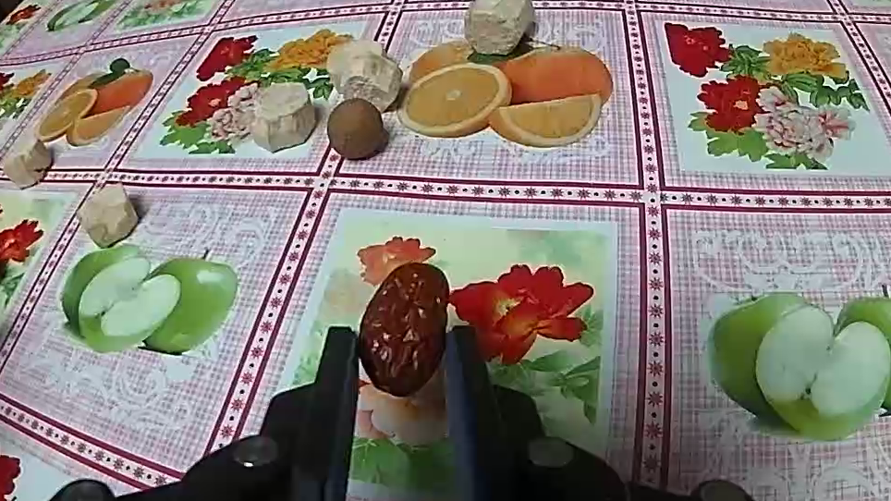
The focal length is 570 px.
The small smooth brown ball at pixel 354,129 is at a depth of two hundred seven millimetres.
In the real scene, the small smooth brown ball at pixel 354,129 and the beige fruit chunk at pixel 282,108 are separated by thirty-seven millimetres, point to point.
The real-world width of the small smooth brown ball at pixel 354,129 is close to twenty-one millimetres.
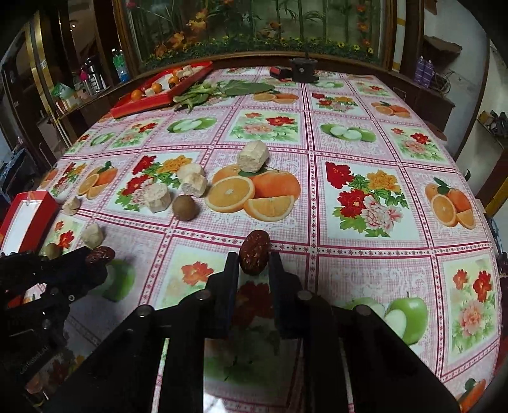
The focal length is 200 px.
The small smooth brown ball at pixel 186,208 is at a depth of one hundred fifty-four millimetres.
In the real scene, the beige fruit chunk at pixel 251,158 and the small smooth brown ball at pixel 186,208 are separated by seventy-six millimetres, point to point.
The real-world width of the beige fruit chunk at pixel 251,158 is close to twenty-five millimetres.
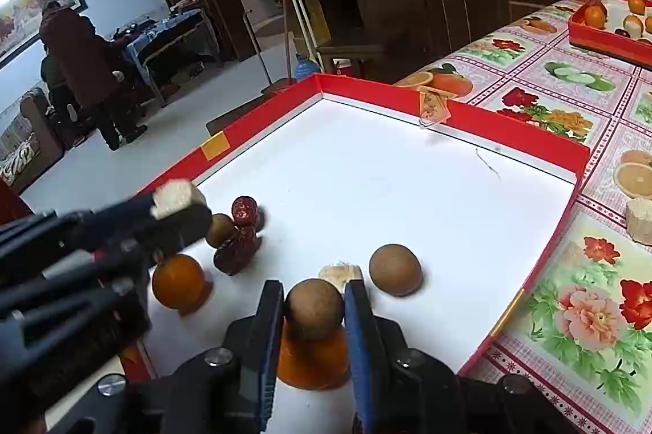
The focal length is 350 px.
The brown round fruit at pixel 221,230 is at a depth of two hundred two millimetres.
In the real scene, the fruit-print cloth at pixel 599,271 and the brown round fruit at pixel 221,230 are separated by two hundred sixteen millimetres, point to point.
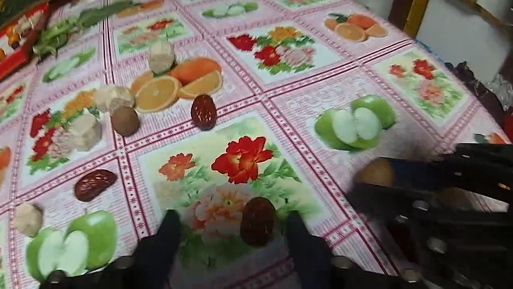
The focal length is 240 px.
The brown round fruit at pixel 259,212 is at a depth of one hundred twenty-nine millimetres.
